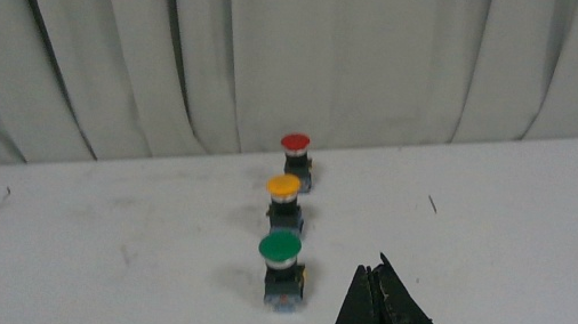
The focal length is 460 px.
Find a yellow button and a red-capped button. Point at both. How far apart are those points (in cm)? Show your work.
Yellow button: at (282, 186), depth ≈ 49.5 cm
Red-capped button: at (295, 143), depth ≈ 58.2 cm
Difference across the image ≈ 5.3 cm
Depth difference = 58.2 - 49.5 = 8.7 cm
Total distance = √(difference across the image² + depth difference²) = √(5.3² + 8.7²) = 10.2 cm
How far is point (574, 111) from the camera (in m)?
0.687
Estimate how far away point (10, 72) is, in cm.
60.6
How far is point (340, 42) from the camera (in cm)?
60.6
